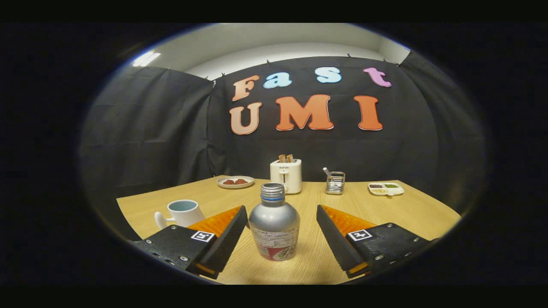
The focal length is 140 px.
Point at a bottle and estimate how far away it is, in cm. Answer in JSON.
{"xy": [274, 222], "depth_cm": 14.6}
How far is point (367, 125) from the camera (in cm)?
66.9
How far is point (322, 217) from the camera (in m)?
0.128
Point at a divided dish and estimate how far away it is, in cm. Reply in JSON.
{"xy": [385, 188], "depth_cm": 44.5}
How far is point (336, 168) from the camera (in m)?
0.760
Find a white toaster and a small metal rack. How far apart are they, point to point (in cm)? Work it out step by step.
White toaster: at (285, 175), depth ≈ 54.5 cm
Small metal rack: at (335, 183), depth ≈ 52.2 cm
Difference in the image plane ≈ 20.0 cm
Depth difference = 54.5 - 52.2 = 2.3 cm
Straight-line distance = √(difference in the image plane² + depth difference²) = √(20.0² + 2.3²) = 20.1 cm
